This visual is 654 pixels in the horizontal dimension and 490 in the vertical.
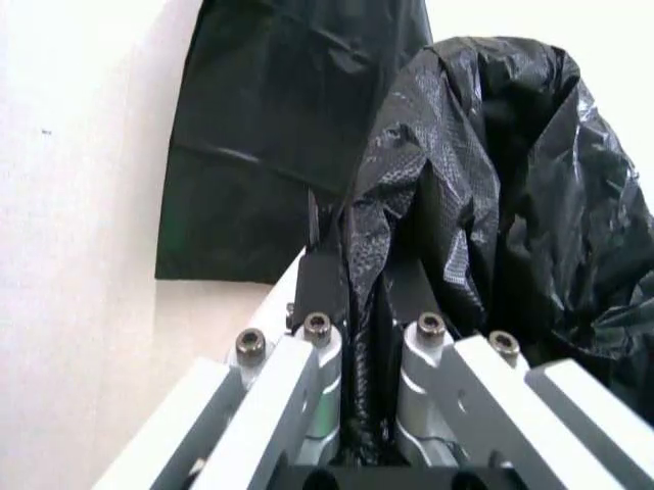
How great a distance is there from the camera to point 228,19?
0.912 feet

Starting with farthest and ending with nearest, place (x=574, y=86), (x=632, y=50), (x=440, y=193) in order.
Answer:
(x=632, y=50) > (x=574, y=86) > (x=440, y=193)

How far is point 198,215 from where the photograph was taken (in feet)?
1.136

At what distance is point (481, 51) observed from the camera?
13.6cm

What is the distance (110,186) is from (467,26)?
438mm

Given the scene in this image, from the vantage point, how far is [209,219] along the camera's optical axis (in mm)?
355

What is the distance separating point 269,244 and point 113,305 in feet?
0.616

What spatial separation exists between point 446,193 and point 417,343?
0.045 m

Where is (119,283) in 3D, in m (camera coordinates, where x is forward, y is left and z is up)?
(0.375, 0.236, -0.029)

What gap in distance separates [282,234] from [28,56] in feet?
0.855

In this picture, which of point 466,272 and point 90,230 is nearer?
point 466,272

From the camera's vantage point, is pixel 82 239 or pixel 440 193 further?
pixel 82 239

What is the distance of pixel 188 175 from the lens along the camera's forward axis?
1.069 feet

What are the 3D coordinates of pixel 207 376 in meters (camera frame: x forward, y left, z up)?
(0.075, 0.027, -0.022)

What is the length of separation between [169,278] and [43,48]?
18.6 centimetres

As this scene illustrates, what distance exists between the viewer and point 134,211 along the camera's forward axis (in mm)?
354

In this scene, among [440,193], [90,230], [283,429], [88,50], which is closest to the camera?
[283,429]

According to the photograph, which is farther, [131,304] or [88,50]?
[131,304]

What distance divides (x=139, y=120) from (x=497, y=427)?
14.21 inches

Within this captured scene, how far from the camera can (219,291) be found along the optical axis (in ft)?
1.388

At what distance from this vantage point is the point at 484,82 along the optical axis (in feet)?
0.456

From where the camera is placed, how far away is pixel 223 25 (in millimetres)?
278

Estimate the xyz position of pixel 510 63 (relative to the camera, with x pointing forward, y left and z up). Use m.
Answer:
(0.138, -0.078, 0.058)
